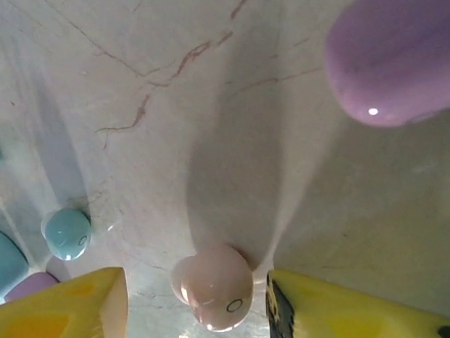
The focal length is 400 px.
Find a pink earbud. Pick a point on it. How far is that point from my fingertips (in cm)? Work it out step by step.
Where the fingertips would meet: at (196, 288), depth: about 9.3 cm
Pink earbud: at (213, 287), depth: about 8.6 cm
Forward = object depth - fingertip depth = 8.6 - 9.3 = -0.7 cm
Right of the fingertips: about 0.3 cm
Down from the fingertips: about -0.3 cm
Distance = sqrt(forward^2 + right^2 + down^2) = sqrt((-0.7)^2 + 0.3^2 + (-0.3)^2) = 0.8 cm
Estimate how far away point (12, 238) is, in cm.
24.5
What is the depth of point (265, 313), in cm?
10.2
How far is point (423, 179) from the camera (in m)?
0.06
